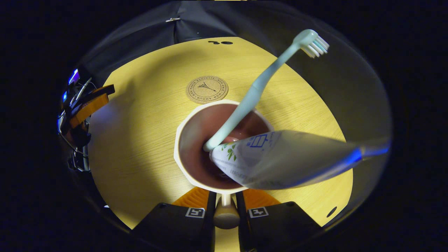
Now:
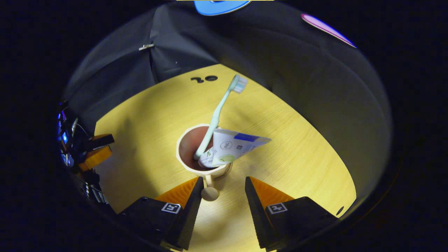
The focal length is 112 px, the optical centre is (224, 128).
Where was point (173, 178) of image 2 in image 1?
[160, 110]
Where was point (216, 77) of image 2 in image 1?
[231, 43]
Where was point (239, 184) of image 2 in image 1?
hidden
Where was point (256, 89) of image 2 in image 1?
[268, 58]
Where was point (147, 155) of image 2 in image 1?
[146, 92]
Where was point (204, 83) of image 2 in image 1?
[220, 45]
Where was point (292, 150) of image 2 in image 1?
[297, 110]
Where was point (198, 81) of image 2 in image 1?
[215, 43]
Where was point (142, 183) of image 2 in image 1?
[128, 118]
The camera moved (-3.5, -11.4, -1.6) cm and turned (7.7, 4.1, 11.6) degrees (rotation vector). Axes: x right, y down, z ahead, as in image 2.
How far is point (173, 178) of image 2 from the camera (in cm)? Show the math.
In image 1: (160, 110)
Lens distortion: too large to triangulate
Estimated depth ≈ 21.2 cm
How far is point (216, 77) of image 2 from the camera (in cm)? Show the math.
In image 1: (231, 43)
Lens distortion: too large to triangulate
Estimated depth ≈ 43.2 cm
